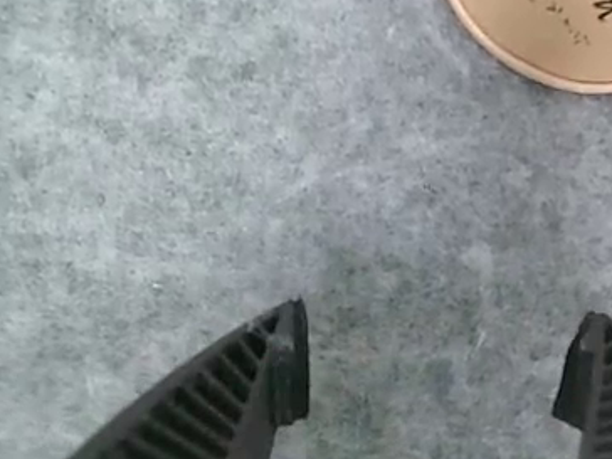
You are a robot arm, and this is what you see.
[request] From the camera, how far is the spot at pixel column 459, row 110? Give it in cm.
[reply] approx. 17.7 cm
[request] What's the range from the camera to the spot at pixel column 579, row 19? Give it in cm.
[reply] approx. 16.1 cm
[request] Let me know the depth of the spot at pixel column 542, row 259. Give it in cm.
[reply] approx. 17.2 cm
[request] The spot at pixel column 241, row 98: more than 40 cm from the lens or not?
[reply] no
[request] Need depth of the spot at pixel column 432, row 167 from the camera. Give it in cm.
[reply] approx. 17.4 cm
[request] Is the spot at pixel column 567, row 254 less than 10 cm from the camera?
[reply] no
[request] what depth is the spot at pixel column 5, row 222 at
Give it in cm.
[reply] approx. 16.4 cm
